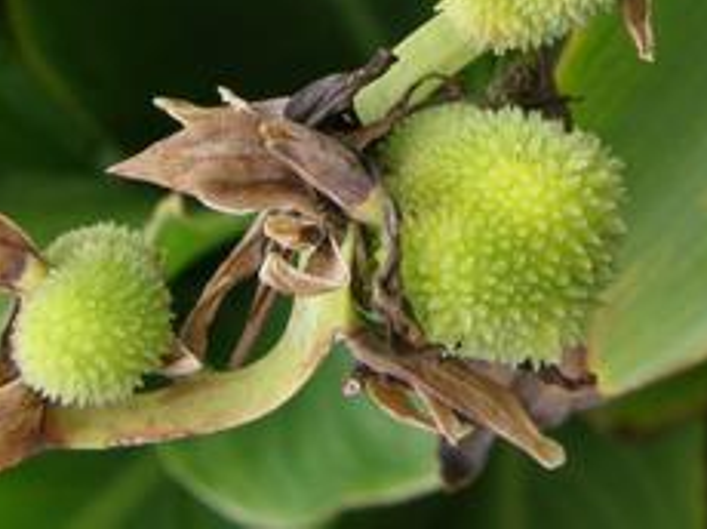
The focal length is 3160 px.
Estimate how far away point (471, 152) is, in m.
0.301
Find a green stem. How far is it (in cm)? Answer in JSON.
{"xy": [210, 389], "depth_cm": 31.1}
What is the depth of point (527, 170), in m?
0.300
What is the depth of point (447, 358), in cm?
30.2
